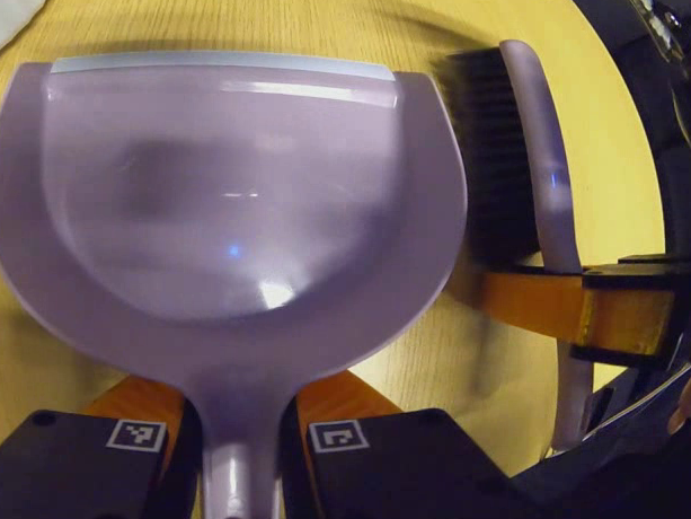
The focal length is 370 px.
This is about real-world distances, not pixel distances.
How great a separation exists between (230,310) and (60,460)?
91mm

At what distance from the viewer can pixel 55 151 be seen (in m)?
0.10

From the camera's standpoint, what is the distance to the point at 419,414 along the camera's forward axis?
9.1cm

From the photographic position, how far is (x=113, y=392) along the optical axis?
0.09 metres

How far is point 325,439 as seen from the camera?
80 millimetres

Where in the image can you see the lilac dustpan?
(228,200)

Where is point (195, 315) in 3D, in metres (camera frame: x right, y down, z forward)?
(-0.056, 0.026, 0.129)

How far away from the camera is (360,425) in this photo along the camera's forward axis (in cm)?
8.6

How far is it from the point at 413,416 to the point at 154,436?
0.218 ft

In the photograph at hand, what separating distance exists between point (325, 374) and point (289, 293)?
0.04 m

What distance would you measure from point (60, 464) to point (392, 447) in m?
0.08

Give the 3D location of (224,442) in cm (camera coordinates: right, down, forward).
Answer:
(-3.3, 6.9, 9.9)

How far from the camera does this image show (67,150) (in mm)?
104

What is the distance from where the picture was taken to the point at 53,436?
5.6 cm

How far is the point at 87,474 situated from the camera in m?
0.05
